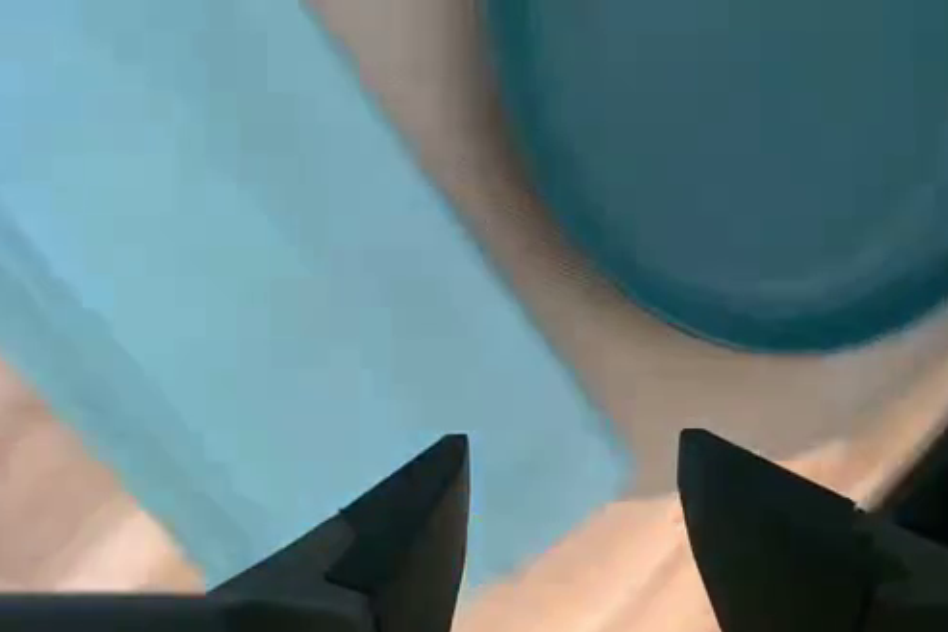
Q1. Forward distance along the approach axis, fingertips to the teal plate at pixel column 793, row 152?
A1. 4.5 in

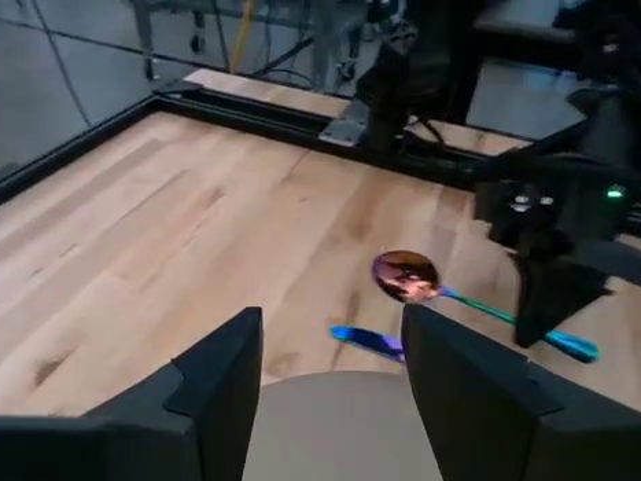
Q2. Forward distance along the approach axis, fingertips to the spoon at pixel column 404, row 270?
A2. 13.1 in

